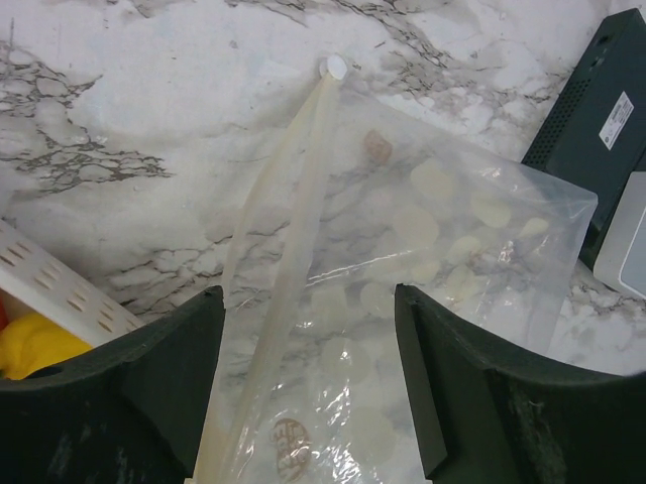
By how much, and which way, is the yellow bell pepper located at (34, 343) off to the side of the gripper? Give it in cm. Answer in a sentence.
Taken left-right from the claw, the yellow bell pepper located at (34, 343) is located 11 cm to the left.

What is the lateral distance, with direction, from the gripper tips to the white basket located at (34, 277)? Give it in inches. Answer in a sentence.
The arm's lateral step to align the jaws with the white basket located at (34, 277) is 4 in to the left.

